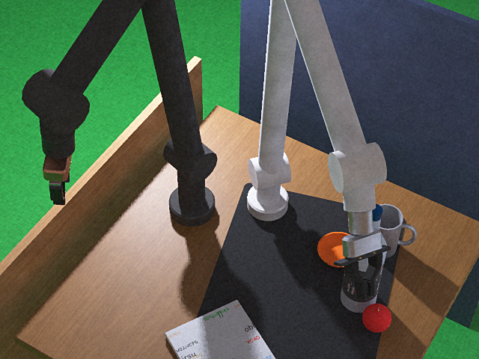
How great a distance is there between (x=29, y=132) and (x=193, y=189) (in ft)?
4.036

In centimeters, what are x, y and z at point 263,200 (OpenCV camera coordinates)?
(5.4, 4.6, 218.1)

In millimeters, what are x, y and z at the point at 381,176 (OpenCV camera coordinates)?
(235, -4, 1613)

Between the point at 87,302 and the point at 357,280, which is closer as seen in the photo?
the point at 357,280

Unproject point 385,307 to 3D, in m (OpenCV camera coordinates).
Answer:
(0.299, 0.264, 2.003)

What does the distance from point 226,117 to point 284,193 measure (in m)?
0.308

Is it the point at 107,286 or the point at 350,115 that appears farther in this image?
the point at 107,286

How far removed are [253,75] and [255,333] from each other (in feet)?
2.509

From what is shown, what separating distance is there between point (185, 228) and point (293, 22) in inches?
27.41

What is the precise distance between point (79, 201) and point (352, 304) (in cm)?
62.8

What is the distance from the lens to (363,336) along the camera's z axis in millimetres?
2017

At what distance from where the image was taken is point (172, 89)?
186.3cm

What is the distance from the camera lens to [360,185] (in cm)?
161.2

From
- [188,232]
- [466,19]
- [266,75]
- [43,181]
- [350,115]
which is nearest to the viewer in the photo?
[350,115]

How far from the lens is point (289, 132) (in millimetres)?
2576

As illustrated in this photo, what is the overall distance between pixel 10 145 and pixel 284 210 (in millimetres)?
1285

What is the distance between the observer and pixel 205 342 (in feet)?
6.523

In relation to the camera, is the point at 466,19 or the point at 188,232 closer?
the point at 466,19

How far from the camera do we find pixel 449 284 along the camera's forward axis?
210.6cm

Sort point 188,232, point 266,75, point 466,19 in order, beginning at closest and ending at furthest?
point 266,75 < point 466,19 < point 188,232

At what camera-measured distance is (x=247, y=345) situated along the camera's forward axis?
1.984 metres

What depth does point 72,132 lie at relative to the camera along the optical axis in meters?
1.706

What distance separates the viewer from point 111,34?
1.632 meters
